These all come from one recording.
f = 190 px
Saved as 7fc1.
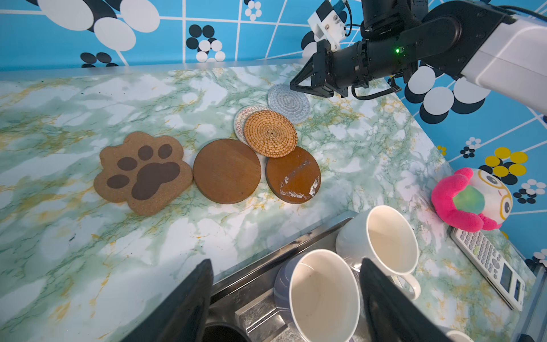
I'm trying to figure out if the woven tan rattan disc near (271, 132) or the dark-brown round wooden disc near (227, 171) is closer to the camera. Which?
the dark-brown round wooden disc
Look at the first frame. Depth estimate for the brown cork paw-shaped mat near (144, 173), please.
11.0 inches
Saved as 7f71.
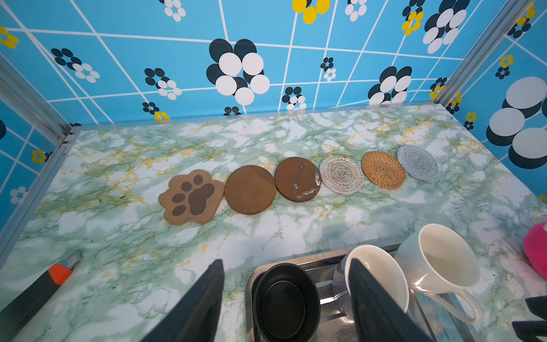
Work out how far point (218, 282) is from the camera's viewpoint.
3.5 inches
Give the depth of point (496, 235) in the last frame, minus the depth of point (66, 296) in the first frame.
7.8 inches
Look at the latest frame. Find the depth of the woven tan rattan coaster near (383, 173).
18.7 inches
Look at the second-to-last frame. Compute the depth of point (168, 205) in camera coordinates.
10.9 inches
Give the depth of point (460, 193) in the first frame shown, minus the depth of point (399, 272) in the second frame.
5.3 inches
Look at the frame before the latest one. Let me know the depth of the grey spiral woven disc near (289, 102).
17.6 inches
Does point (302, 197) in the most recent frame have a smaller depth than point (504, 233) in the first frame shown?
yes
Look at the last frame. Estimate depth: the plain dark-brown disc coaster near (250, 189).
16.2 inches
